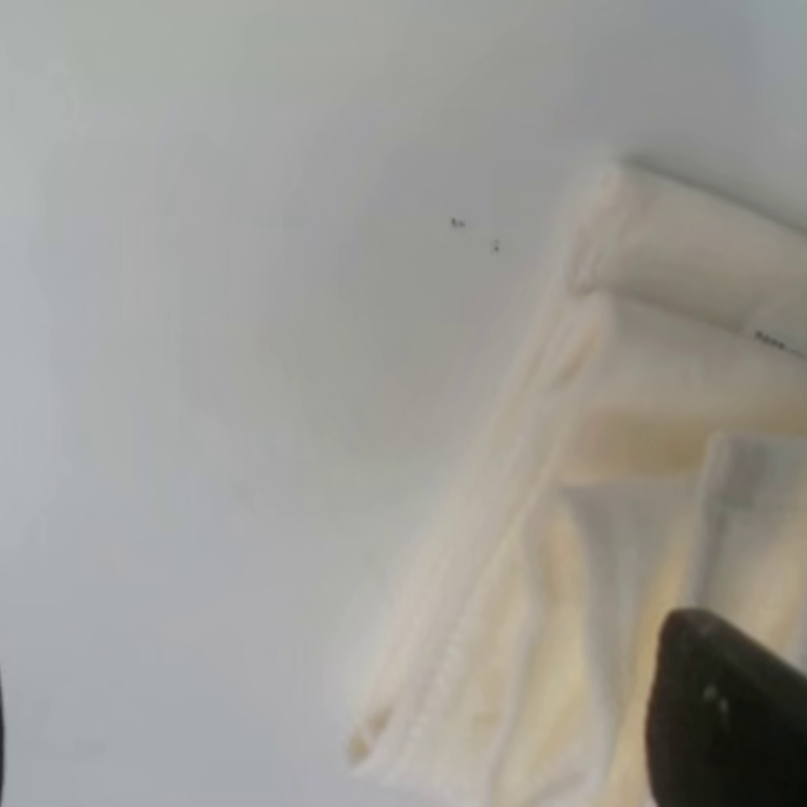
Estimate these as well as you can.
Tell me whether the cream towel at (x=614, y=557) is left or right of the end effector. right
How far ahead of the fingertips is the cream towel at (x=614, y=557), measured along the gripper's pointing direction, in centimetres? 7.5 centimetres
